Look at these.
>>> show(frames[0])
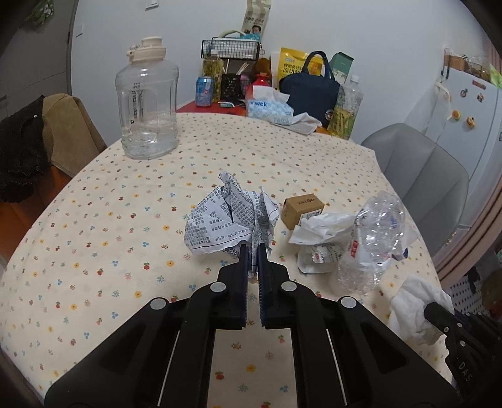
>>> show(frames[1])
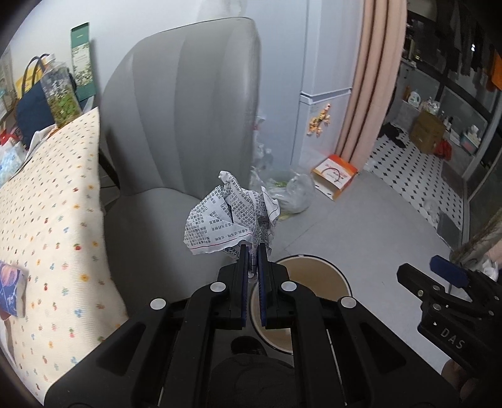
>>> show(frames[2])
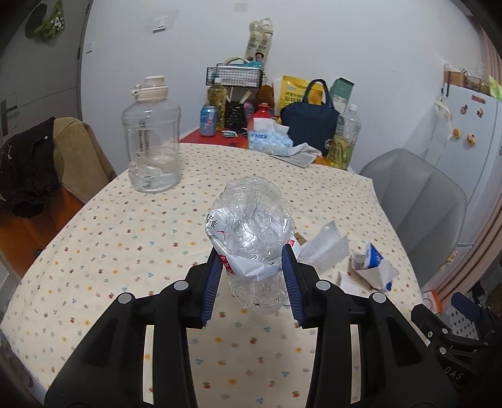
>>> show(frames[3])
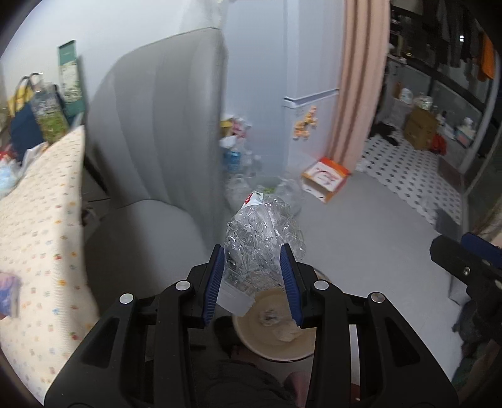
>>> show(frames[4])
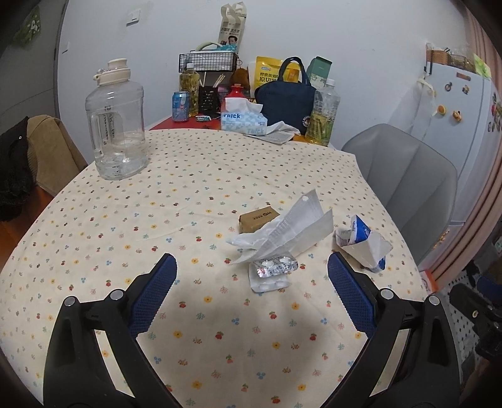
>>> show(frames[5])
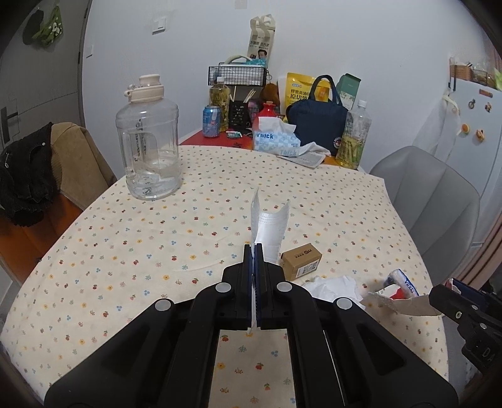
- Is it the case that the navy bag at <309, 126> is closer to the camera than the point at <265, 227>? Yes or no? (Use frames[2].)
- No
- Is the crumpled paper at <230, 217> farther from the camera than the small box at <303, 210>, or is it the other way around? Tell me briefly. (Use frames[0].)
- I'd go with the small box.
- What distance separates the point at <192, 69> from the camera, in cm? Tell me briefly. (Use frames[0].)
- Its depth is about 81.3 cm.
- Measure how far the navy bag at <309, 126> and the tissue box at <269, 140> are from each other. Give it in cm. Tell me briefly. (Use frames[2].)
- 18.2 cm
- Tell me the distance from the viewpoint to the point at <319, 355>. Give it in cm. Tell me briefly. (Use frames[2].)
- Maybe 4.3 cm.
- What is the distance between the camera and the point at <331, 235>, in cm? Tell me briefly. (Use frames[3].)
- About 94.5 cm from the camera.
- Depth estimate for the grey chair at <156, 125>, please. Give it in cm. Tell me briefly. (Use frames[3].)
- Maybe 40.0 cm.
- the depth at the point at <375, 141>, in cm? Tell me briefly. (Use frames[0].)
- Roughly 58.4 cm.
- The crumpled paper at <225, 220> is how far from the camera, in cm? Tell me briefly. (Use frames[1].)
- Close to 13.2 cm.
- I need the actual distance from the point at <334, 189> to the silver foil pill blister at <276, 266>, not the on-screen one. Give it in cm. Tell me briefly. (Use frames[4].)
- It comes to 26.6 cm.
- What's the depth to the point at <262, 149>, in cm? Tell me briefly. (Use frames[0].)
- Around 40.3 cm.
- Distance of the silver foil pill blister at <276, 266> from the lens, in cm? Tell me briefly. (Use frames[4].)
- About 17.0 cm from the camera.
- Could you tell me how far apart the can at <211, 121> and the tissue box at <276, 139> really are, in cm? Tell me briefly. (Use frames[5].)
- My estimate is 25.4 cm.
